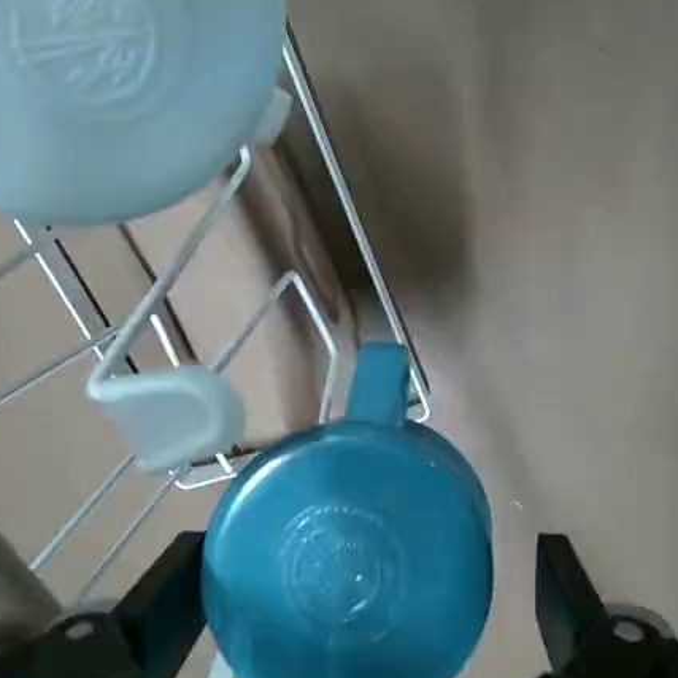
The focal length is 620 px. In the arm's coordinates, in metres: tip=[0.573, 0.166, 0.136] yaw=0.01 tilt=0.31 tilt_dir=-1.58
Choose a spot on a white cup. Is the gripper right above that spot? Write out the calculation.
White cup: pixel (89, 75)
Going straight down, the gripper lands at: (378, 548)
Error right in the picture ≈ -0.037 m
Error up in the picture ≈ 0.111 m
Picture right, in the arm's axes = (cos(yaw), sin(yaw)) = (cos(0.01), sin(0.01)) = (1.000, 0.010)
Picture up, in the arm's axes = (-sin(yaw), cos(yaw)) = (-0.010, 1.000)
Move = error right × picture right + error up × picture up = -0.037 × (1.000, 0.010) + 0.111 × (-0.010, 1.000) = (-0.038, 0.111) m
Target = tip + move = (0.573, 0.166) + (-0.038, 0.111) = (0.535, 0.277) m
Distance to move = √((-0.038)² + 0.111²) = 0.117 m
Lined up (within 0.02 m)? 0.117 ≥ 0.02, so no
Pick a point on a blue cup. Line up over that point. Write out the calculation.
Blue cup: pixel (348, 577)
Going straight down, the gripper lands at: (378, 548)
Error right in the picture ≈ -0.004 m
Error up in the picture ≈ 0.018 m (measured in the arm's xy plane; from this camera angle, the point appears below the landing spot)
Picture right, in the arm's axes = (cos(yaw), sin(yaw)) = (cos(0.01), sin(0.01)) = (1.000, 0.010)
Picture up, in the arm's axes = (-sin(yaw), cos(yaw)) = (-0.010, 1.000)
Move = error right × picture right + error up × picture up = -0.004 × (1.000, 0.010) + 0.018 × (-0.010, 1.000) = (-0.004, 0.018) m
Target = tip + move = (0.573, 0.166) + (-0.004, 0.018) = (0.569, 0.184) m
Distance to move = √((-0.004)² + 0.018²) = 0.018 m
Lined up to begin with (within 0.02 m)? 0.018 < 0.02, so yes
